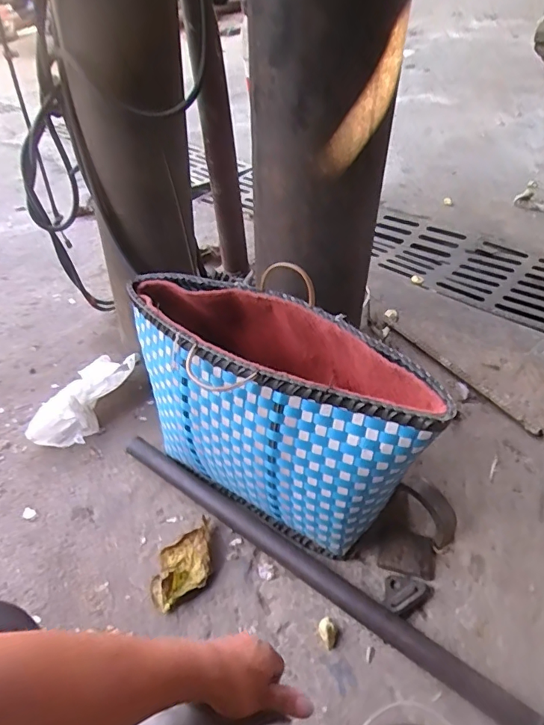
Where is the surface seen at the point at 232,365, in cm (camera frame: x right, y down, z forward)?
(-6.0, 0.5, 72.8)

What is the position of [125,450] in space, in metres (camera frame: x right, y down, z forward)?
(-0.317, 0.189, 1.041)

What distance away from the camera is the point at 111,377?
3.664 ft

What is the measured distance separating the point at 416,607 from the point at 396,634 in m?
0.07

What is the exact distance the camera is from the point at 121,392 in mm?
1210

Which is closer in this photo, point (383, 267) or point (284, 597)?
point (284, 597)

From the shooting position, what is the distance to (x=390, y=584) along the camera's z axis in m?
0.82

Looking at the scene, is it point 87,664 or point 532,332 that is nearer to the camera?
point 87,664

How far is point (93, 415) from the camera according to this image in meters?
1.10

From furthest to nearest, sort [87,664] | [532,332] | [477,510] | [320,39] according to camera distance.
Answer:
[532,332]
[477,510]
[320,39]
[87,664]

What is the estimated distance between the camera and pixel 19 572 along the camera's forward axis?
2.872 ft

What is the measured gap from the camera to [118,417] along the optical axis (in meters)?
1.18

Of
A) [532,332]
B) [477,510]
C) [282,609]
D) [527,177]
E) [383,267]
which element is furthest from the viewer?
[527,177]

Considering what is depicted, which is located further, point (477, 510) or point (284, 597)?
point (477, 510)

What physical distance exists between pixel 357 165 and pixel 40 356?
99.0 cm

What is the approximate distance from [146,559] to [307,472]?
1.231 feet

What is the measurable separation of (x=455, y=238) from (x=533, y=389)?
0.82 meters

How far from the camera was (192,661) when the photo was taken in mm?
383

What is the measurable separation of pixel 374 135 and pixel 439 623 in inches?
32.13

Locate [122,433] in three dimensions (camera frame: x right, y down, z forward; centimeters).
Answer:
(-34.9, 16.7, 112.9)

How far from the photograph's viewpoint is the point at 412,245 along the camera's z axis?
1793 millimetres

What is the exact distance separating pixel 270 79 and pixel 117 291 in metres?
0.80

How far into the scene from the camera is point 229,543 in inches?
34.88
